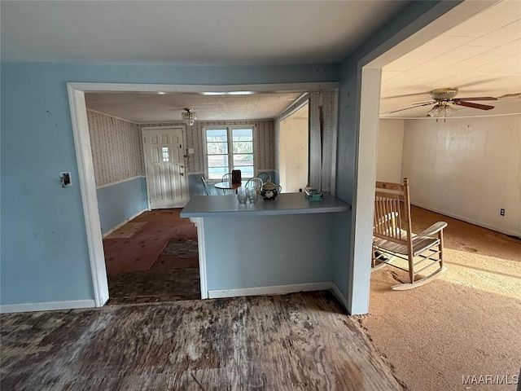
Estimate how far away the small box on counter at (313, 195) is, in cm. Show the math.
Edges: (305, 194), (322, 194)
Real span ≈ 15.1 cm
Span in pixels = 322 - 305 = 17 px
Focal length ≈ 260 px
Distance from the camera = focal length × real span / span in pixels = 260 × 15.1 / 17 = 230.9 cm
